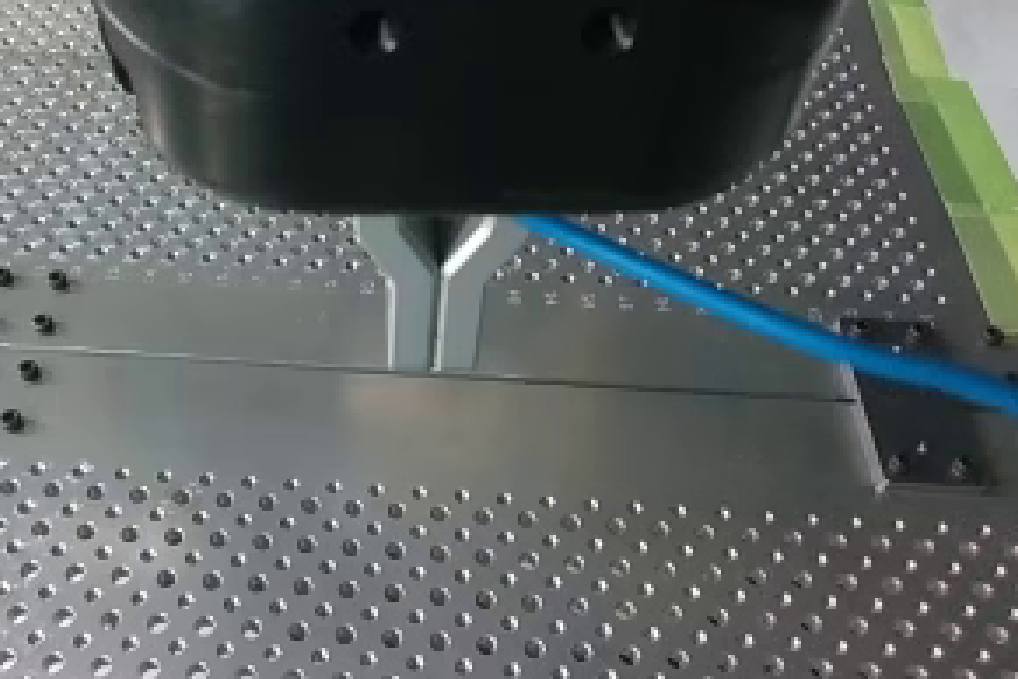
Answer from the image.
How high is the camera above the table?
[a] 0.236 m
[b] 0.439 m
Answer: b
